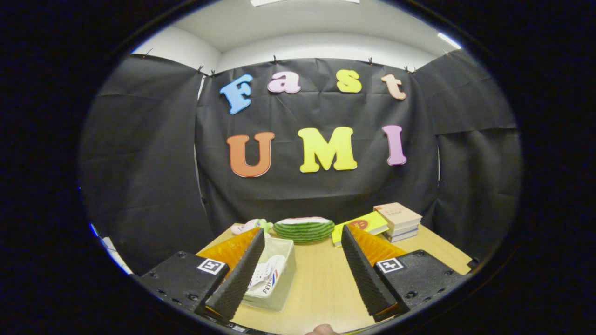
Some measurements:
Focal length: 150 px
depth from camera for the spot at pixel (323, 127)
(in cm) The spot at pixel (323, 127) lies at roughly 90.0 cm from the camera.
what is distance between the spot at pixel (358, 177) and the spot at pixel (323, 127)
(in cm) In the real scene, the spot at pixel (358, 177) and the spot at pixel (323, 127) are separated by 42.4 cm, point to point.
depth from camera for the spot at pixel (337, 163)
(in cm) From the lens, the spot at pixel (337, 163) is about 89.6 cm away.
